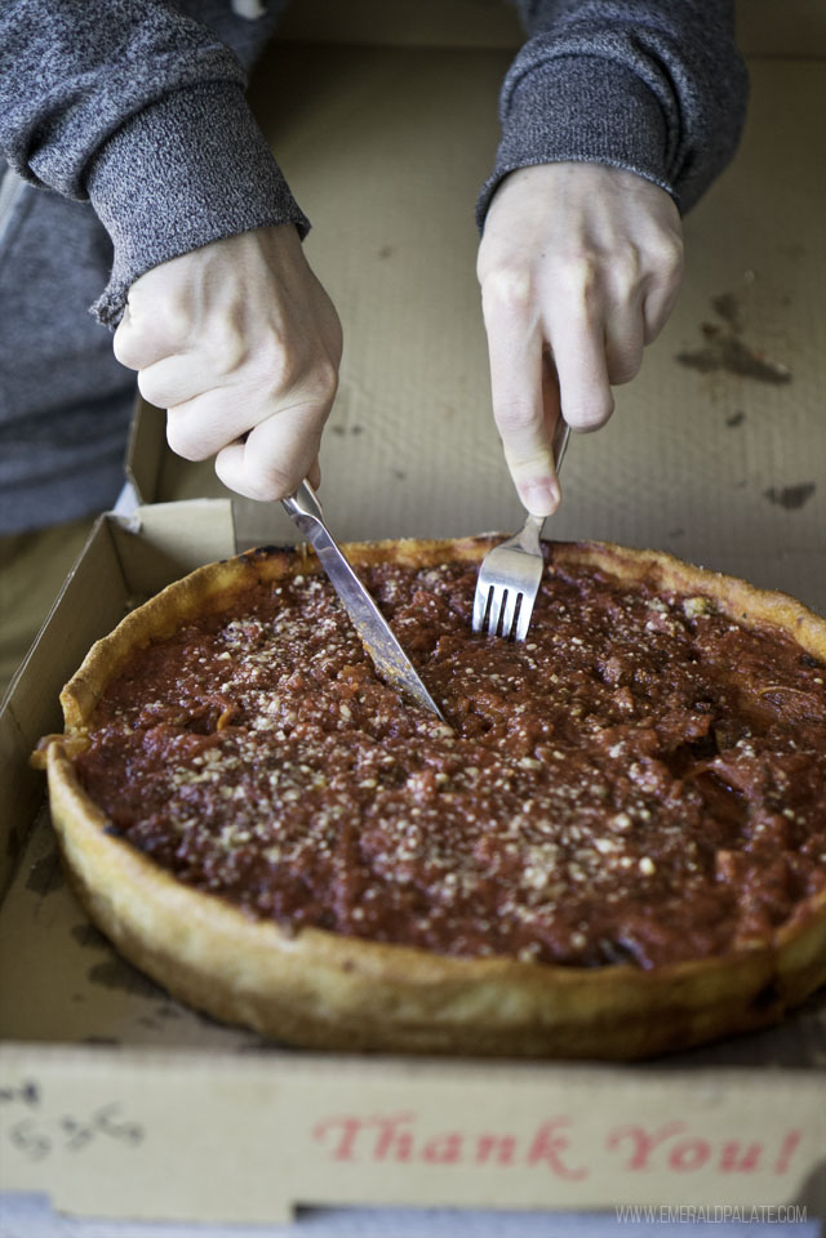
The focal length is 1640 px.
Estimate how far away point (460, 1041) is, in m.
0.500
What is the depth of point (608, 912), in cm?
51.7
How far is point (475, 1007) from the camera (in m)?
0.494
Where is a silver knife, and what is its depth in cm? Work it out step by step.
Position in the image: (356, 600)
Edges: (292, 494), (442, 718)
Size in pixels = sqrt((442 - 292)^2 + (718 - 494)^2) = 270 px
Physical size: about 10.3 cm
Distance from the camera = focal length * physical size / size in pixels = 1640 * 10.3 / 270 = 62.6 cm
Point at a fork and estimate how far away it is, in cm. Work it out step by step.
Position in the image: (514, 571)
Edges: (493, 633), (565, 422)
Size in pixels = sqrt((565 - 493)^2 + (633 - 422)^2) = 223 px
Physical size: about 8.8 cm
Distance from the camera = focal length * physical size / size in pixels = 1640 * 8.8 / 223 = 64.7 cm
